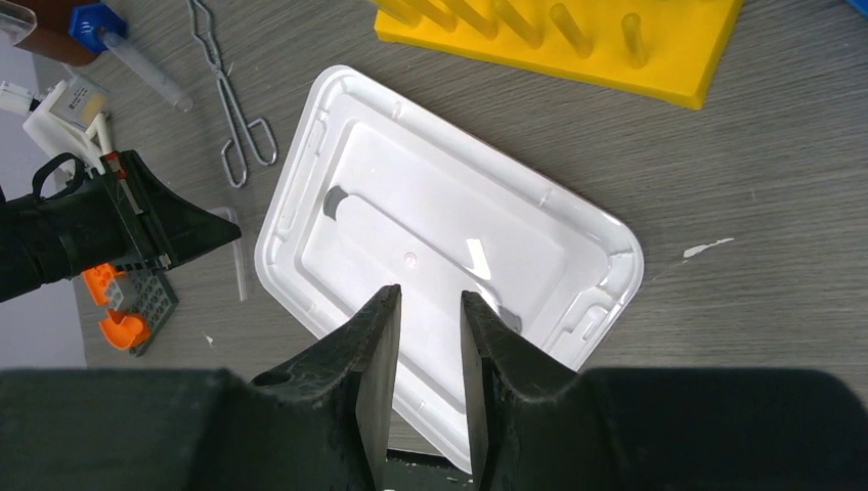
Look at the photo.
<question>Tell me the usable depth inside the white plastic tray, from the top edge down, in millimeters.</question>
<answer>12</answer>
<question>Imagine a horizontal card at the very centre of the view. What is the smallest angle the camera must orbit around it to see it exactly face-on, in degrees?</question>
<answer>30</answer>
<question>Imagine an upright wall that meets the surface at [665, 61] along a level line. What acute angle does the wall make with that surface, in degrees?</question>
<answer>88</answer>
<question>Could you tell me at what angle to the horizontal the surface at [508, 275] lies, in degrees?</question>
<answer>0</answer>
